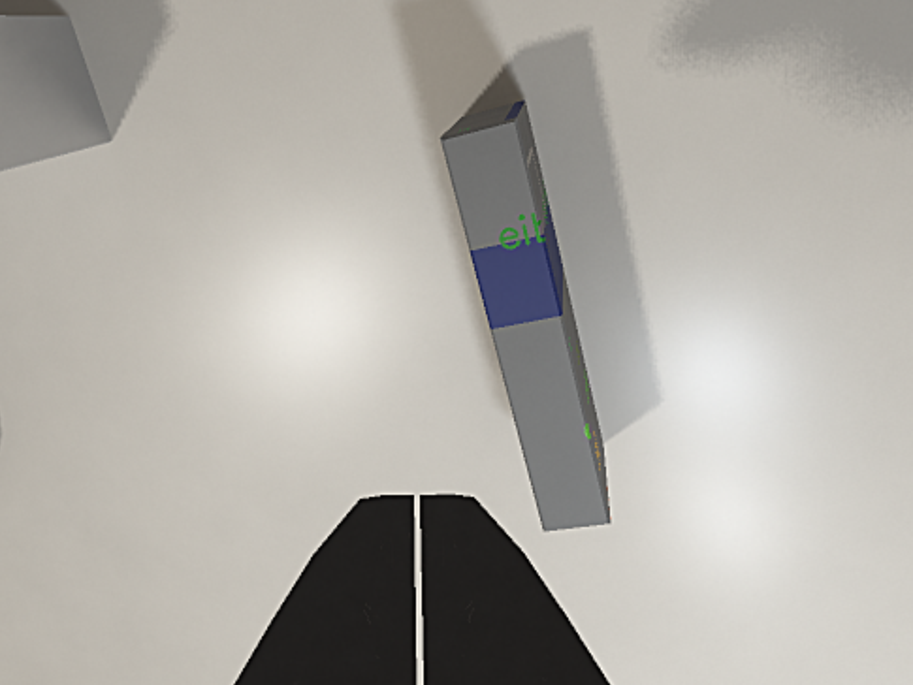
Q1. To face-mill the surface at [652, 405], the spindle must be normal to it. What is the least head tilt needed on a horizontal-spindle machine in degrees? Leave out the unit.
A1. 90

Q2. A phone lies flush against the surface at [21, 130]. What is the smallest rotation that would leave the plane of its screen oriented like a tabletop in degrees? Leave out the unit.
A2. 90

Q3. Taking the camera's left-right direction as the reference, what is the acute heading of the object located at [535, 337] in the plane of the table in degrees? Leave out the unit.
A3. 75

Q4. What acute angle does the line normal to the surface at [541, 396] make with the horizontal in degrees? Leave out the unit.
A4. 90

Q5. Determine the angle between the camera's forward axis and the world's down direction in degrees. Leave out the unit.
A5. 24

